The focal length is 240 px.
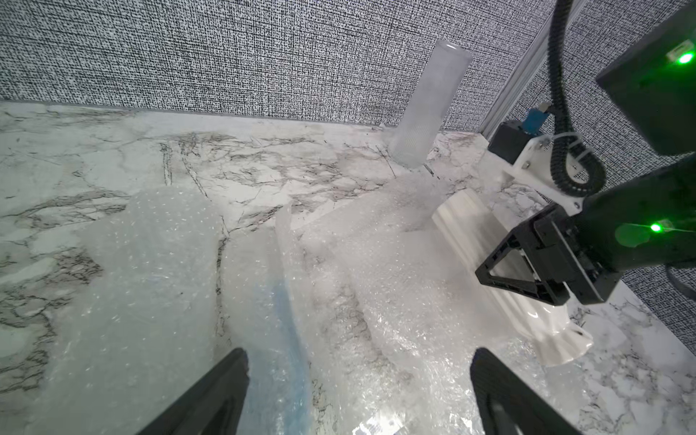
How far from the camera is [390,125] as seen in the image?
64.4 centimetres

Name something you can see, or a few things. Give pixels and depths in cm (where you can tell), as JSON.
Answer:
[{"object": "clear ribbed glass cylinder", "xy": [429, 106]}, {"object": "vase", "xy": [557, 338], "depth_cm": 22.1}]

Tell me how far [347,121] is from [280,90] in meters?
0.165

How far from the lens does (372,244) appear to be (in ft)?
1.175

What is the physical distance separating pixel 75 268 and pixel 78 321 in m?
0.133

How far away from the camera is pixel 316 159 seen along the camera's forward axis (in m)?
0.444

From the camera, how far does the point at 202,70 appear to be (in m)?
0.431

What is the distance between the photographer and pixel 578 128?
0.564 m

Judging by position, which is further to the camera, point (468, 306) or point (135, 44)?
point (135, 44)

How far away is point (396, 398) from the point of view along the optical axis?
24.6 centimetres

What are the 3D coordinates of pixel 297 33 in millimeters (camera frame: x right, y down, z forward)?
(-107, -323, 446)

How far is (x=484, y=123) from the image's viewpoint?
76.4cm

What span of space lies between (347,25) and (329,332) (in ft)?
1.672

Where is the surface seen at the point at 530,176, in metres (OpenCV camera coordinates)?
(0.146, -0.035, 0.204)

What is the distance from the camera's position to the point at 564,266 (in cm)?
17.7

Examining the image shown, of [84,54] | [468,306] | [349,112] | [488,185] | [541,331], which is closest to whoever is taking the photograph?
[541,331]

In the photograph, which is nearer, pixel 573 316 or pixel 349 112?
pixel 573 316

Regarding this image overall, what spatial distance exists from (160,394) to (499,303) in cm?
28.8
